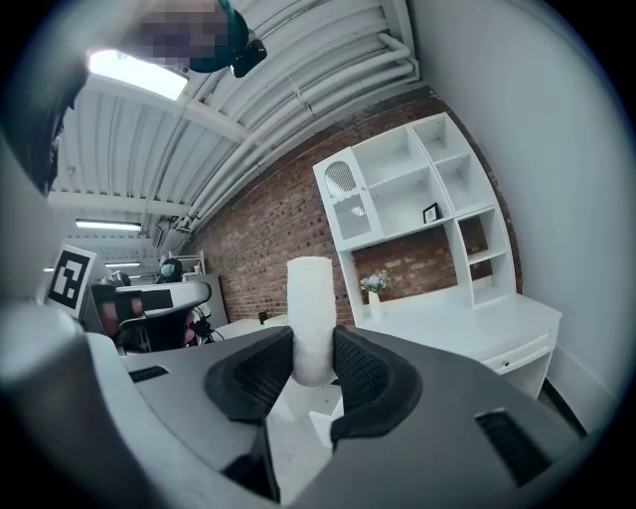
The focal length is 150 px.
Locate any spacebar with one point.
I can't tell, because I don't see any spacebar.
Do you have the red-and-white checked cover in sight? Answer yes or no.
no
